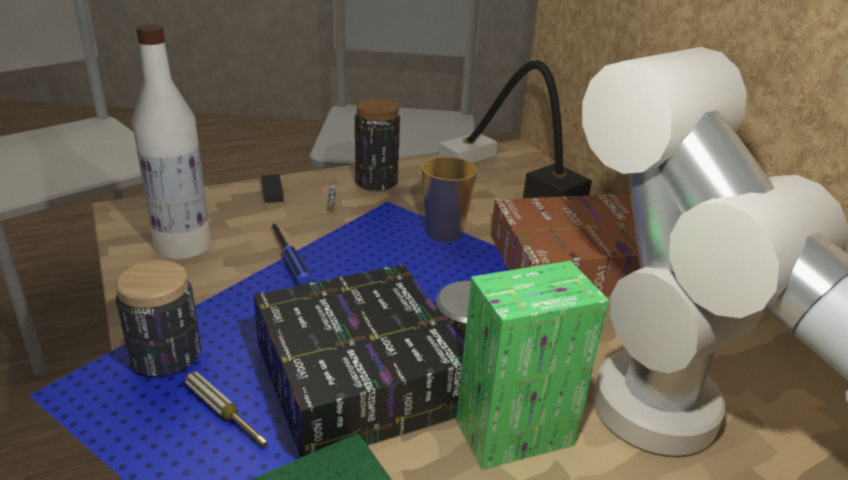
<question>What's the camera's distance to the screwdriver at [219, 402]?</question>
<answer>About 0.675 m from the camera.</answer>
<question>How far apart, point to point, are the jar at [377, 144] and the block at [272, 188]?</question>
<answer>Best guess: 0.182 m.</answer>
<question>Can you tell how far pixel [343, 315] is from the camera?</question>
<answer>Pixel [343, 315] sits about 0.716 m away.</answer>
